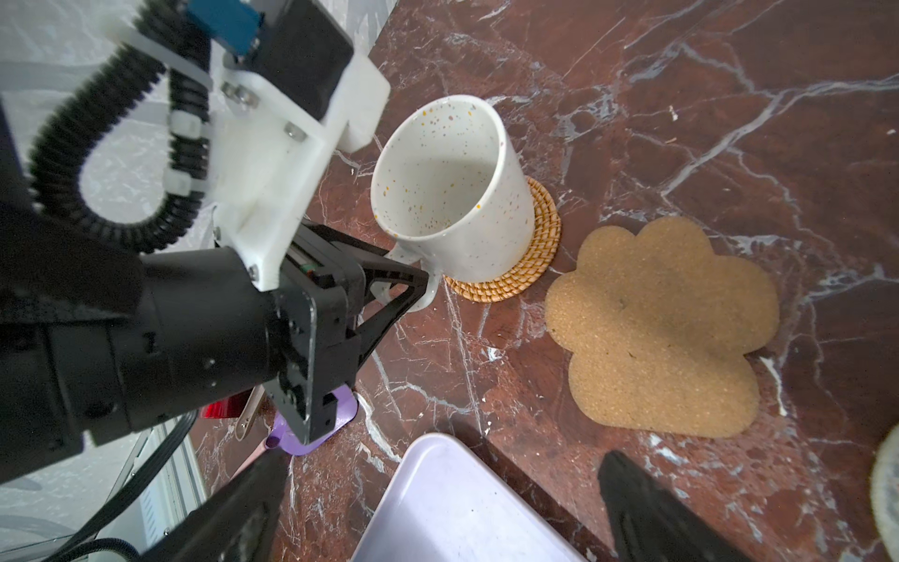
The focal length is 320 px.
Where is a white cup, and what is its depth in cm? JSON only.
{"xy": [451, 192], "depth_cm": 25.5}
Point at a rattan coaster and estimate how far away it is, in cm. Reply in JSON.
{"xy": [488, 291], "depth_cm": 25.1}
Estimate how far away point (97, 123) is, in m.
0.088
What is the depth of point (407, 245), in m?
0.185
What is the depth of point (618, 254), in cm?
21.0
